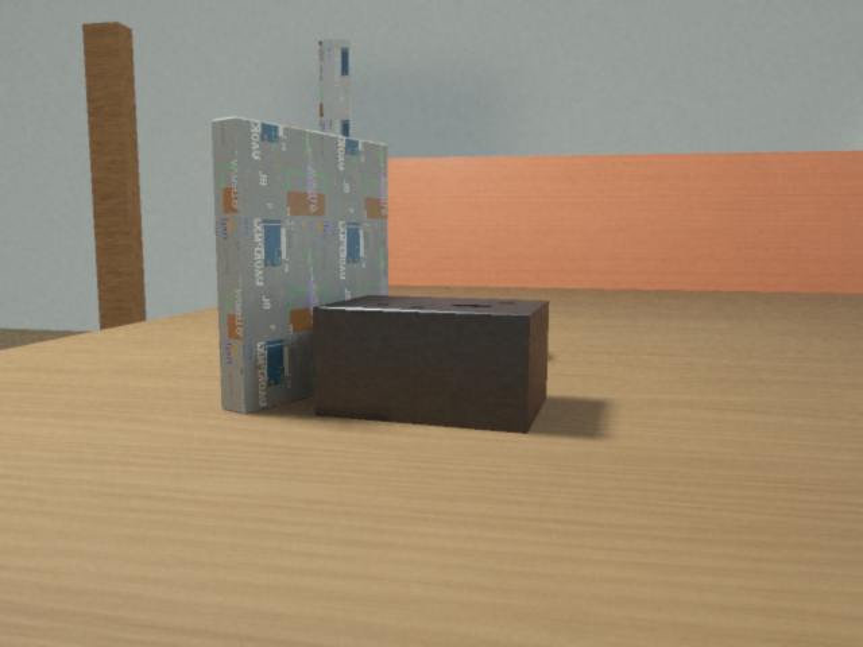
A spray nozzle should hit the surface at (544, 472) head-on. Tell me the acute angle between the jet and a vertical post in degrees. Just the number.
0
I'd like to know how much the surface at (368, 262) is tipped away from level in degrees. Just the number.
90
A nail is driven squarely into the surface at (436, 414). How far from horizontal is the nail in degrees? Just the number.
0
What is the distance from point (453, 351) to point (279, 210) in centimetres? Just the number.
10.4
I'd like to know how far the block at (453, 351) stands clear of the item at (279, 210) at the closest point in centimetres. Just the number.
0.6
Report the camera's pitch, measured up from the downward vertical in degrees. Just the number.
83
